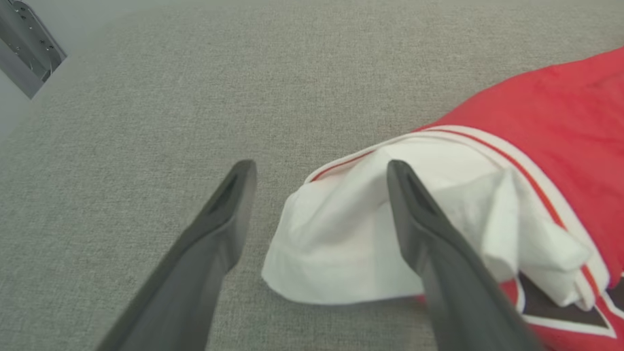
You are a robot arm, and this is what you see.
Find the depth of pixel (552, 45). Around 0.257 metres
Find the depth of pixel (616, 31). Around 0.266 metres
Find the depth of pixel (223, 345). Around 0.158 metres
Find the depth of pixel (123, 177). Around 0.213 metres
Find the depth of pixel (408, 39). Around 0.271 metres
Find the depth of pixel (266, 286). Around 0.170 metres
